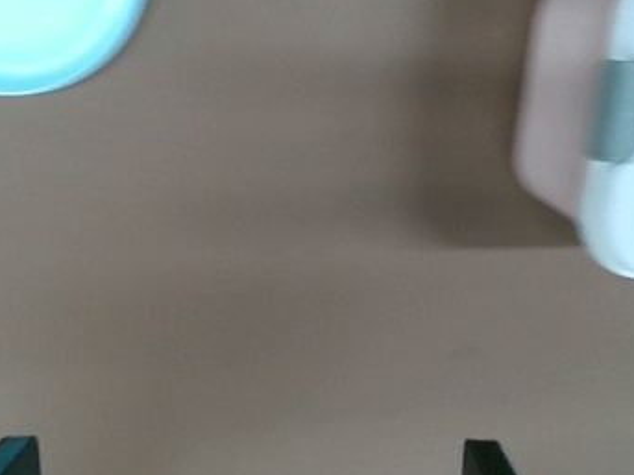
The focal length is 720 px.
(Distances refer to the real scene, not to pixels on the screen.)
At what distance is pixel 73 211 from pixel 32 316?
0.298 ft

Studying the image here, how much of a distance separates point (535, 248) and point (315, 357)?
0.734ft

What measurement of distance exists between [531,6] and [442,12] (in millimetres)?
79

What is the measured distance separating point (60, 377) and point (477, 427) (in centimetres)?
39.5

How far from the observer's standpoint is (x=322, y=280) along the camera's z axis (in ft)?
2.000

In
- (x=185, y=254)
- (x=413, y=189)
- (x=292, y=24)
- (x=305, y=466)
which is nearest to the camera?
(x=292, y=24)

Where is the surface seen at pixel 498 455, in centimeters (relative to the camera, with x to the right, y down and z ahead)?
(3.6, 4.3, 14.5)

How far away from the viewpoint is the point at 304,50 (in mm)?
542

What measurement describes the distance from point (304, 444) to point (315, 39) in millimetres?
359

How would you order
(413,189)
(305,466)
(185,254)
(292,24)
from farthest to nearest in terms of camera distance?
1. (305,466)
2. (413,189)
3. (185,254)
4. (292,24)

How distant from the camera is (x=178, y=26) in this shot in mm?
510

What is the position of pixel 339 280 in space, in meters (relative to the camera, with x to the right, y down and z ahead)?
(0.019, 0.036, 0.614)

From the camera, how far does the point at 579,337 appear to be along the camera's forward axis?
0.709m

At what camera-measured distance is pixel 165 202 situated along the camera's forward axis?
0.549 metres

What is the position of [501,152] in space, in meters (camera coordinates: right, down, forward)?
(0.159, -0.074, 0.618)

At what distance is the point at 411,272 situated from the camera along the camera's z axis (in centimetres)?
63.2

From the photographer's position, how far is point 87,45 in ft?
1.601

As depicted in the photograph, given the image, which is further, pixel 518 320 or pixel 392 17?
pixel 518 320

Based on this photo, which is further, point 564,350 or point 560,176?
point 564,350

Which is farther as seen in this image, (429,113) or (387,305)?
(387,305)

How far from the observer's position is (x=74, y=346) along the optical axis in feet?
1.860

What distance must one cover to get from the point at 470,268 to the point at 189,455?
11.71 inches

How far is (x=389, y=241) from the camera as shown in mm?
616
